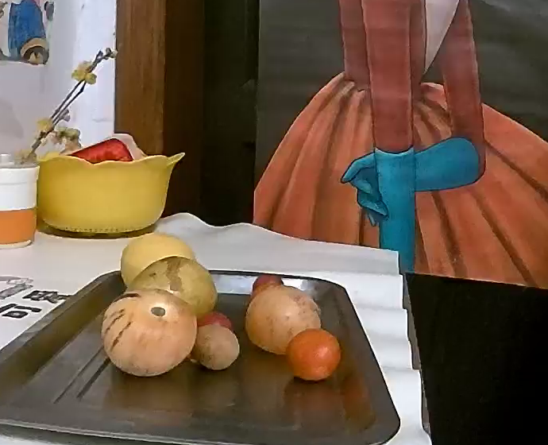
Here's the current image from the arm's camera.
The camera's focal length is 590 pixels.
How much more distant than the tan round fruit at 283,320 is the yellow bowl at 104,195?
A: 28.0 inches
B: 13.3 inches
C: 6.3 inches
B
Give the 3D distance separating the point at 79,236 and the tan striped melon at 148,332.
A: 18.5 inches
B: 9.1 inches
C: 4.5 inches
A
Is the gap between the camera and the small brown fruit at 215,346 smaller than 23 inches?
A: No
B: Yes
B
Based on this photo, what's the distance between the small brown fruit at 215,346 and the dark metal tray at 63,390?
A: 2.5 inches
B: 3.5 inches
B
Give me the direct distance from the point at 383,295 to the orange dress at 420,144.
A: 7.5 inches
B: 4.3 inches
C: 22.7 inches
D: 13.0 inches
C
